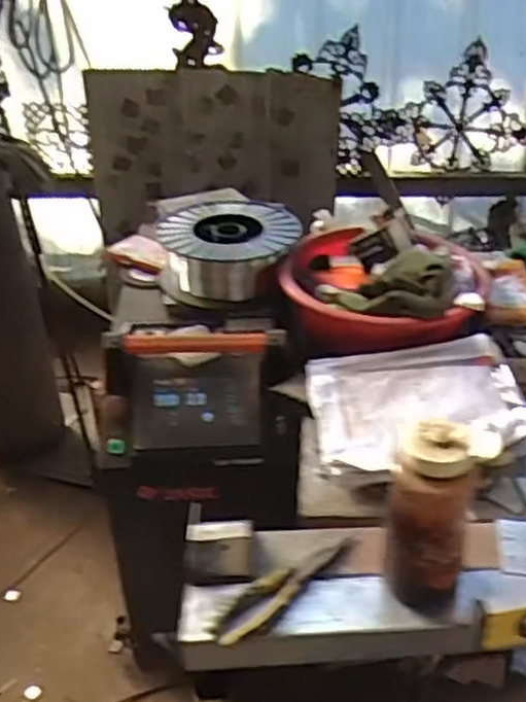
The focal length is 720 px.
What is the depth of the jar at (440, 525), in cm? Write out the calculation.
Edges: (460, 422), (403, 605)
True span across the line of sight: about 19.1 cm
Span in pixels = sqrt((460 - 403)^2 + (605 - 422)^2) = 192 px
Distance from the camera = focal length * true span / span in pixels = 720 * 19.1 / 192 = 71.6 cm
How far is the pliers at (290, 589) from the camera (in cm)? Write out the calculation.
Edges: (220, 646), (348, 536)
True span across the line of sight: about 18.1 cm
Span in pixels = sqrt((348 - 220)^2 + (646 - 536)^2) = 169 px
Distance from the camera = focal length * true span / span in pixels = 720 * 18.1 / 169 = 77.1 cm
